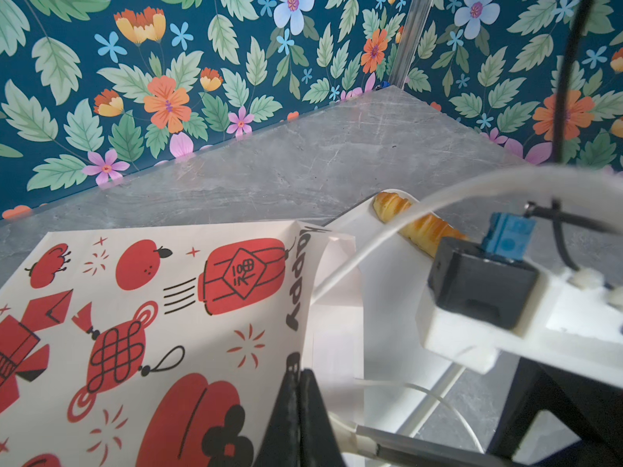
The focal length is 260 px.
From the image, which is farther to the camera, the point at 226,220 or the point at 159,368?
the point at 226,220

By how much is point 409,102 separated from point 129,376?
28.37 inches

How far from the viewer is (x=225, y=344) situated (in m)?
0.133

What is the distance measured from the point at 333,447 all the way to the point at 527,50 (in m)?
0.728

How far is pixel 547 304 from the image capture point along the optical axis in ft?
0.325

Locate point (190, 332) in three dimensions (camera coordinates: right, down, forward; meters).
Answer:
(-0.070, 0.053, 0.147)

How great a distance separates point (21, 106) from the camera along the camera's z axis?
31.2cm

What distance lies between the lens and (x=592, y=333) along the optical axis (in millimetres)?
104

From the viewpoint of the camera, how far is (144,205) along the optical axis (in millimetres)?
381

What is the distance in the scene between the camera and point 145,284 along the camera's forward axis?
0.179 m

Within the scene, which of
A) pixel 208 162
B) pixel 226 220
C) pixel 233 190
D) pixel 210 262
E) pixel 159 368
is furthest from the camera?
pixel 208 162

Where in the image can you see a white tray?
(390, 282)

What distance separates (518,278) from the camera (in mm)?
101

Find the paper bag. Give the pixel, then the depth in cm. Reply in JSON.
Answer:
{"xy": [145, 324], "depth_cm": 16.0}

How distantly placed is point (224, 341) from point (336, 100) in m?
0.640

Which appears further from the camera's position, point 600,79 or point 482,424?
point 600,79

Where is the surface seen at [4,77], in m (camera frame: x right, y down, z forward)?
(-0.358, -0.171, 0.290)

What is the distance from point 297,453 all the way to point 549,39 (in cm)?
72.4

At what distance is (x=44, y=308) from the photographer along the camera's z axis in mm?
181
